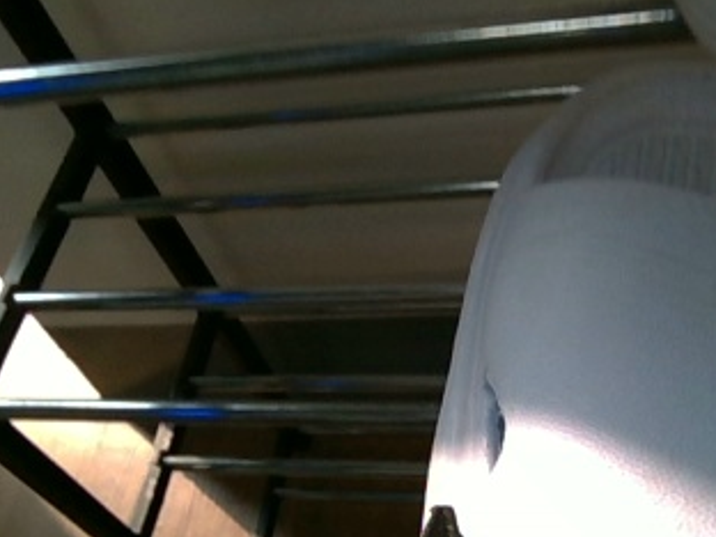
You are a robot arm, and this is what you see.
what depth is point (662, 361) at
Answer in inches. 3.3
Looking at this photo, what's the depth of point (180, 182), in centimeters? 54.6
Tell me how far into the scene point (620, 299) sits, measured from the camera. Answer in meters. 0.094
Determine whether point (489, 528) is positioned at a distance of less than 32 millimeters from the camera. no
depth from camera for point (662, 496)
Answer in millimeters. 71
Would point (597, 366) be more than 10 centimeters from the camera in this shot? no
